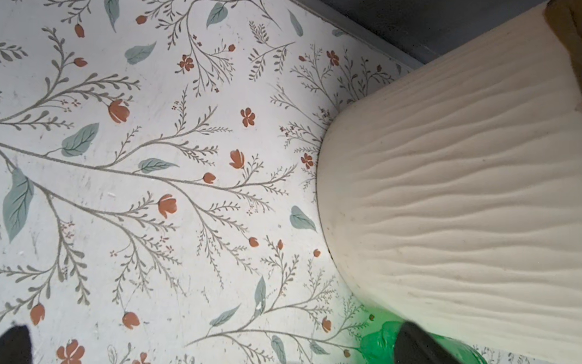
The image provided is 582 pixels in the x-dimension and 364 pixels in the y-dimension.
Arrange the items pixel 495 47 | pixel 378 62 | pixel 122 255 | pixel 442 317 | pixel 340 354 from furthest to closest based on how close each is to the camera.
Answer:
1. pixel 378 62
2. pixel 340 354
3. pixel 442 317
4. pixel 495 47
5. pixel 122 255

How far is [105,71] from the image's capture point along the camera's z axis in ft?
0.79

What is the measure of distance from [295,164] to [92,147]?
185 mm

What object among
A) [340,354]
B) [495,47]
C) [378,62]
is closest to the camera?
[495,47]

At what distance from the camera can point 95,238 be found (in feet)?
0.74

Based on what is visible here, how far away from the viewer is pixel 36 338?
0.20 meters

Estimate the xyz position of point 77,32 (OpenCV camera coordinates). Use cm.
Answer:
(-15.5, -10.1, 23.1)

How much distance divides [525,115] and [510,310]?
0.366 ft

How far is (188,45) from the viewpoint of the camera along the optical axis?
0.29 m

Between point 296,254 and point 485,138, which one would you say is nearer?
point 485,138

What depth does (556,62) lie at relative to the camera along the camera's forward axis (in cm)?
22.7

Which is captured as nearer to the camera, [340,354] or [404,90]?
[404,90]

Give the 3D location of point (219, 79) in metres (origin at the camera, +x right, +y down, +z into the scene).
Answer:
(-0.063, -0.085, 0.310)

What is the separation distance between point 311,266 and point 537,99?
0.652 feet

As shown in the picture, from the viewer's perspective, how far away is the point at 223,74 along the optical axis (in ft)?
1.03

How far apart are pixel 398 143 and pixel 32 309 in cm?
26.9

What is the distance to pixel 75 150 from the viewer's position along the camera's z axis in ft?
0.73

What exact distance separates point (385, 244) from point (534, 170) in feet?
0.37

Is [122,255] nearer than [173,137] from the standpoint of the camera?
Yes

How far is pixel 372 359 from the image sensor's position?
36.1 cm

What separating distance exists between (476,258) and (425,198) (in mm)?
43

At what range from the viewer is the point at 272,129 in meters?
0.34

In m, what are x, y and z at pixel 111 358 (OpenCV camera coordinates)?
(-0.113, 0.103, 0.224)
